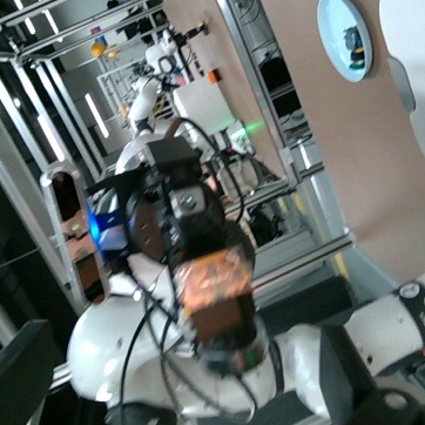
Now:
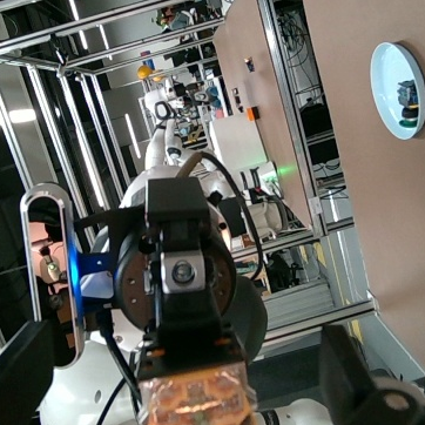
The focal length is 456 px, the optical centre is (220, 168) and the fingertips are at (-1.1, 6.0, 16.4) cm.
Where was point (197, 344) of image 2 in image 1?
[207, 246]
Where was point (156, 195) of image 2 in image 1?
[158, 150]
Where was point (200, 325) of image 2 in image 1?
[206, 233]
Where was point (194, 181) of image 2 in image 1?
[180, 139]
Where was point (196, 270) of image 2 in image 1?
[197, 198]
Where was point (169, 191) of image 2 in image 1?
[166, 147]
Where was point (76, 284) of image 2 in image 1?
[97, 239]
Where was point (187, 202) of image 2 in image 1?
[182, 152]
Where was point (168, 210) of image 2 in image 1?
[169, 160]
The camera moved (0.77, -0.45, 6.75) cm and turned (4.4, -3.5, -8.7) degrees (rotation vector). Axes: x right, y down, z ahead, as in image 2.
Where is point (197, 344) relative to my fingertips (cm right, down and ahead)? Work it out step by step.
In image 1: (207, 246)
Lens distortion: small
Corrected for the turn = (207, 246) rotated by (-4.4, 3.5, 8.7) degrees = (220, 282)
Parallax in y = 282 − 344 = -62 px
Pixels from centre = 282 − 168 = 114 px
Depth = (focal length × move down − pixels from centre × move ahead) / parallax = (456 × (-0.45) − 114 × 6.75) / (-62) = (-205.2 − 769.5) / (-62) = -974.7 / (-62) = 15.7 cm
Right of the camera = (x − centre x) × depth / focal length = (197 − 220) × 15.7 / 456 = -0.8 cm
Down from the camera = (y − centre y) × depth / focal length = (344 − 168) × 15.7 / 456 = 6.1 cm
Offset = (right, down, depth) − fingertips = (-0.8, 6.1, 15.7) − (-1.1, 6.0, 16.4) = (0.3, 0.1, -0.7) cm
Between the fingers? yes
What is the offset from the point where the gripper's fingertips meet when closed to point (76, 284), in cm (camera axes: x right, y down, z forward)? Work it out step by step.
In image 1: (97, 239)
Lens distortion: small
Corrected for the turn = (97, 239) rotated by (-4.4, 3.5, 8.7) degrees = (113, 256)
Parallax in x = 113 − 76 = 37 px
Pixels from centre = 113 − 220 = -107 px
Depth = (focal length × move right − pixels from centre × move ahead) / parallax = (456 × 0.77 − (-107) × 6.75) / 37 = (351.12 − (-722.25)) / 37 = 1073.37 / 37 = 29.0 cm
Right of the camera = (x − centre x) × depth / focal length = (76 − 220) × 29.0 / 456 = -9.2 cm
Down from the camera = (y − centre y) × depth / focal length = (284 − 168) × 29.0 / 456 = 7.4 cm
Offset = (right, down, depth) − fingertips = (-9.2, 7.4, 29.0) − (-1.1, 6.0, 16.4) = (-8.1, 1.4, 12.6) cm
Between the fingers? no
